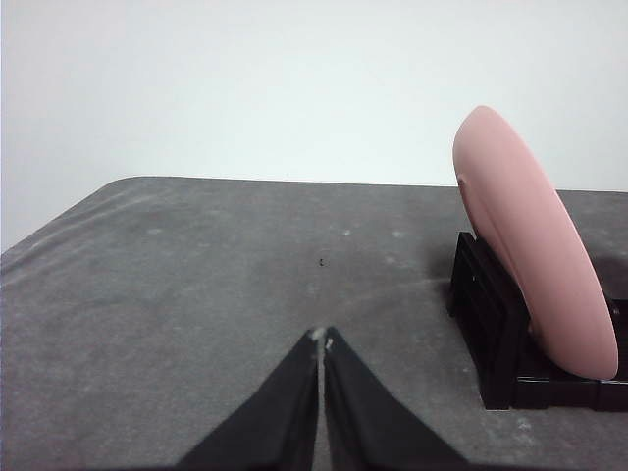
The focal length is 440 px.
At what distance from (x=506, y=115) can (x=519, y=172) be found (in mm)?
510

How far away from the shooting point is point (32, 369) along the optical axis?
1.070 ft

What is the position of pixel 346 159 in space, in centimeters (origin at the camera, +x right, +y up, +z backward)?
(4.2, 12.6, -73.1)

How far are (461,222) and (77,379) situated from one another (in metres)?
0.473

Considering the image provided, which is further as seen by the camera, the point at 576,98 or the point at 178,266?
the point at 576,98

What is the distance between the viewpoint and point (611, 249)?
0.531m

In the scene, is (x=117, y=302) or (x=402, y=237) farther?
(x=402, y=237)

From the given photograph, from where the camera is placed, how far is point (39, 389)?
30.9 cm

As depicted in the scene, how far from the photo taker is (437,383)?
0.324 metres

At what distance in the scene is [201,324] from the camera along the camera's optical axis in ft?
1.247

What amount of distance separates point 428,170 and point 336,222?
23.0cm

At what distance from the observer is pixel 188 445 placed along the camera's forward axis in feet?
0.888

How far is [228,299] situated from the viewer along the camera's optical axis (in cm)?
41.6

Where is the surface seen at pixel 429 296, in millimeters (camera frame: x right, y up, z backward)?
(103, -58, -428)

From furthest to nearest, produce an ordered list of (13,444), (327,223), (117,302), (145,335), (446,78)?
(446,78)
(327,223)
(117,302)
(145,335)
(13,444)

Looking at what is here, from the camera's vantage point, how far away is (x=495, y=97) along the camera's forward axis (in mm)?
679

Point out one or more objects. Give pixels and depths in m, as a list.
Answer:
- rack (510, 339): 0.281 m

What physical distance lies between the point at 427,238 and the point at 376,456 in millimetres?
496
